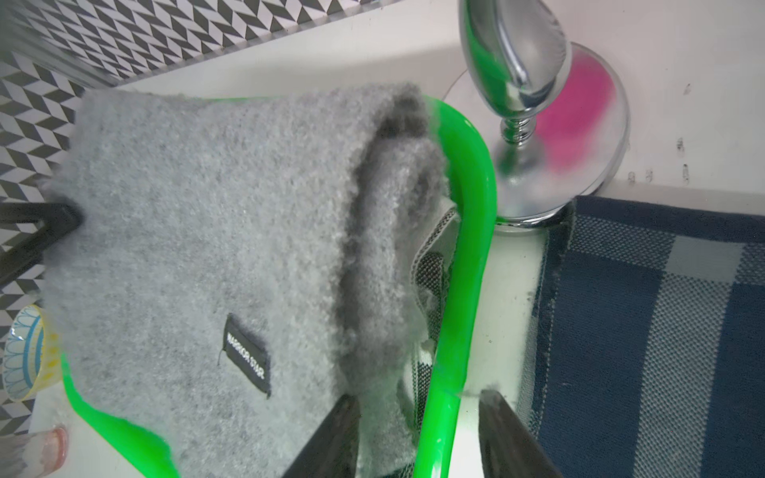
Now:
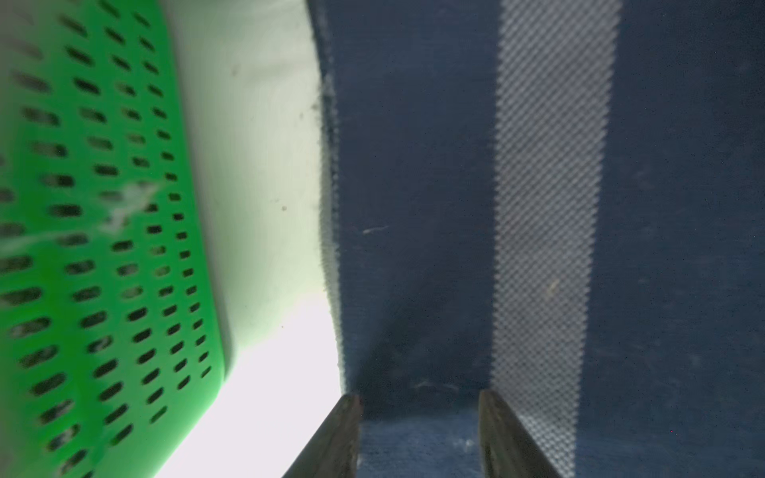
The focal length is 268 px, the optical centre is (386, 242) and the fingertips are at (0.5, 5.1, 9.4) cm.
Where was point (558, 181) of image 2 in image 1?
[682, 393]
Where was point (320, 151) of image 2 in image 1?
[526, 319]
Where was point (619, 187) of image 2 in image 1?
[722, 410]
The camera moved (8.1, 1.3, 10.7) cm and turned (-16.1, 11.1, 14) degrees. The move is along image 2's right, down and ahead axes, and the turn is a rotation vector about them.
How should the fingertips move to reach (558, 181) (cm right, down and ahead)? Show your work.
Match in image 1: (682, 393)
Lens distortion: small, but non-square pixels can throw off triangulation
Depth ≈ 9.0 cm
Right of the camera = (x − centre x) × depth / focal length = (558 − 386) × 9.0 / 268 = 5.8 cm
Down from the camera = (y − centre y) × depth / focal length = (181 − 242) × 9.0 / 268 = -2.0 cm
From the fingertips = (right, down, depth) − fingertips = (5.8, -2.0, 9.0) − (0.5, 5.1, 9.4) = (5.3, -7.1, -0.4) cm
Between the fingers? no
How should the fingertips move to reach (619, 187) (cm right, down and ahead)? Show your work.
Match in image 1: (722, 410)
Lens distortion: small, but non-square pixels can throw off triangulation
Depth ≈ 8.7 cm
Right of the camera = (x − centre x) × depth / focal length = (619 − 386) × 8.7 / 268 = 7.6 cm
Down from the camera = (y − centre y) × depth / focal length = (187 − 242) × 8.7 / 268 = -1.8 cm
From the fingertips = (right, down, depth) − fingertips = (7.6, -1.8, 8.7) − (0.5, 5.1, 9.4) = (7.1, -6.9, -0.7) cm
Between the fingers? no
